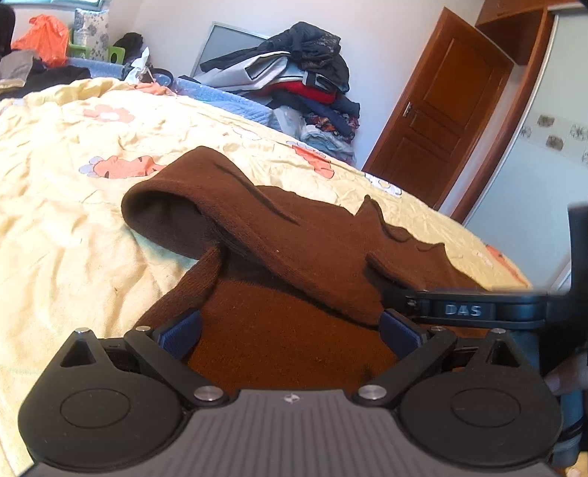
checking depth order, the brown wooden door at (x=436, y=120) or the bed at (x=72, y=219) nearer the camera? the bed
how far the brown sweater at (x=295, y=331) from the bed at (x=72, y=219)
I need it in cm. around 17.7 centimeters
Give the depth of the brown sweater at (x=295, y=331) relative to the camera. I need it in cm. around 16.5 centimeters
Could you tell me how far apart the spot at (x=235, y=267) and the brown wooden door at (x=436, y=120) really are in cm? around 256.4 centimeters
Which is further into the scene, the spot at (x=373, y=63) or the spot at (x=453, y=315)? the spot at (x=373, y=63)
